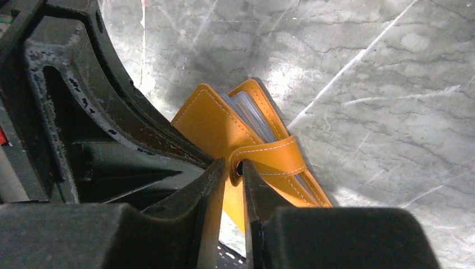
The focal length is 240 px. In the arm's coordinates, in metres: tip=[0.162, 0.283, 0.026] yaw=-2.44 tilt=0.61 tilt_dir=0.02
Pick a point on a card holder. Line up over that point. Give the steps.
Card holder: at (222, 131)
Going straight down, the gripper lands at: (232, 163)
Offset right in the image ≈ -0.009 m
Offset up in the image ≈ 0.018 m
Image right, in the arm's axes = (cos(yaw), sin(yaw)) = (cos(-2.44), sin(-2.44)) = (-0.764, -0.645)
Image up, in the arm's axes = (-sin(yaw), cos(yaw)) = (0.645, -0.764)
Move = offset right × image right + offset up × image up = -0.009 × (-0.764, -0.645) + 0.018 × (0.645, -0.764) = (0.018, -0.008) m
Goal = tip + move = (0.162, 0.283) + (0.018, -0.008) = (0.180, 0.275) m
Distance to move = √(0.018² + (-0.008)²) = 0.01970 m
Lined up before the move (within 0.02 m)? 0.01970 < 0.02, so yes
